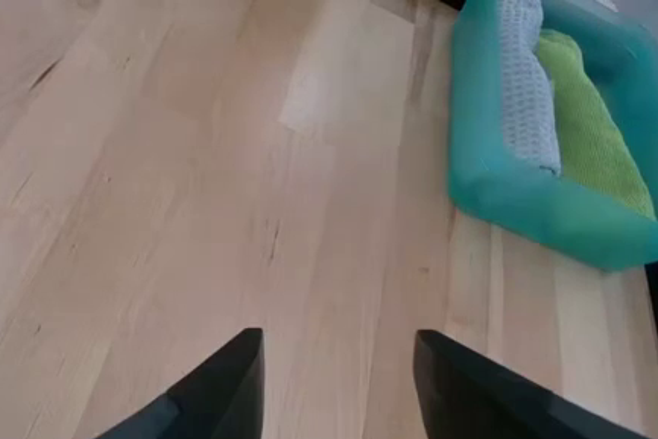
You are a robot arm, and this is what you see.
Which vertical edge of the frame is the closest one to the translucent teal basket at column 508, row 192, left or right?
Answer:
right
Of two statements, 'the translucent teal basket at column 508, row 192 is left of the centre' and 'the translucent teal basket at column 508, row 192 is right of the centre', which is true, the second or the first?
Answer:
the second
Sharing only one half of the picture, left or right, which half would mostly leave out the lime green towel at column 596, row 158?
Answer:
left
